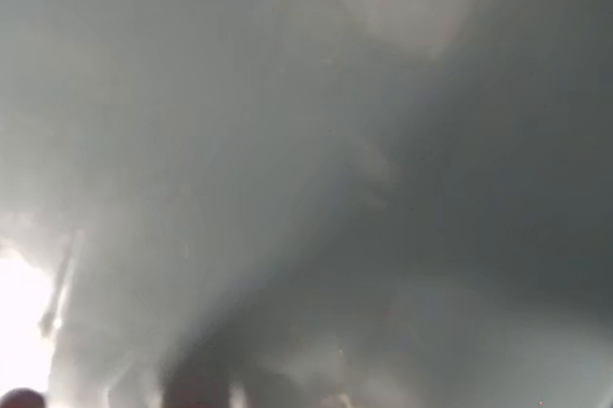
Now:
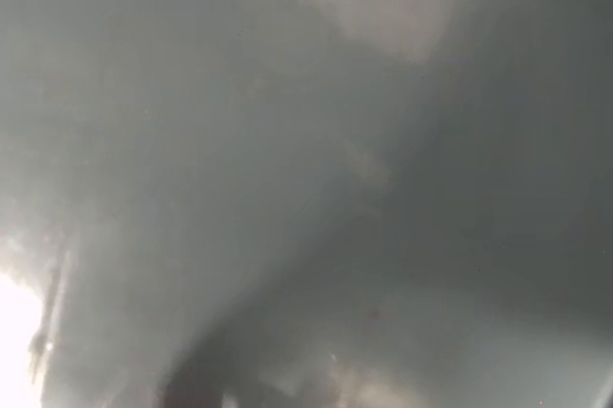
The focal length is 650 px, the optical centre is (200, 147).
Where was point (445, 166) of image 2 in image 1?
[456, 163]
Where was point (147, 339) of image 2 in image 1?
[152, 322]
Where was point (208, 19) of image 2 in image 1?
[225, 6]
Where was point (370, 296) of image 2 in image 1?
[376, 290]
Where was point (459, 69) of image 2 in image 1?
[473, 67]
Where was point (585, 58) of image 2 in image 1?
[601, 61]
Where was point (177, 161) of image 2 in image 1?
[189, 146]
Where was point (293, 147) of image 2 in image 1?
[305, 137]
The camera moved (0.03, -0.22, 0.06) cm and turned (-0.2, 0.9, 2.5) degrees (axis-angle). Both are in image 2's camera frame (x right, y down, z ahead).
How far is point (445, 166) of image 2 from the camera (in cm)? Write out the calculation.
Match in image 1: (456, 163)
Lens distortion: small
Corrected for the turn = (456, 163) rotated by (0.2, -0.9, -2.5) degrees = (445, 150)
Disparity in y = 150 - 166 = -16 px
Pixels from centre = 150 - 147 = 3 px
Depth = (focal length × move down - pixels from centre × move ahead) / disparity = (650 × (-0.22) - 3 × 0.06) / (-16) = (-143 - 0.18) / (-16) = -143.18 / (-16) = 8.9 cm
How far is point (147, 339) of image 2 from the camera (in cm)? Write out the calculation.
Match in image 1: (152, 322)
Lens distortion: small, but non-square pixels can throw off triangulation
Depth by eye ≈ 9.9 cm
